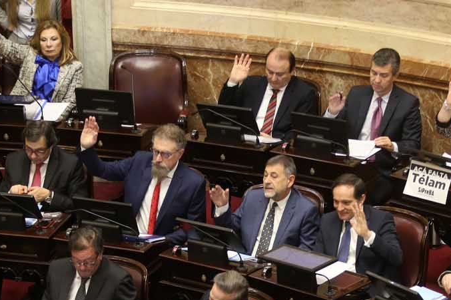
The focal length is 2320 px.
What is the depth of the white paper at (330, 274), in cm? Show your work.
Opposite edges: (316, 281), (348, 264)
True size: about 20.3 cm
Apparent size = sqrt((348 - 316)^2 + (281 - 264)^2) = 36 px
Depth = focal length * true size / apparent size = 2320 * 20.3 / 36 = 1308.2 cm
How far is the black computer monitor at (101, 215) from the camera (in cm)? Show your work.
Opposite edges: (76, 215), (136, 223)
True size: about 36.2 cm
Apparent size = sqrt((136 - 76)^2 + (223 - 215)^2) = 61 px
Depth = focal length * true size / apparent size = 2320 * 36.2 / 61 = 1376.8 cm
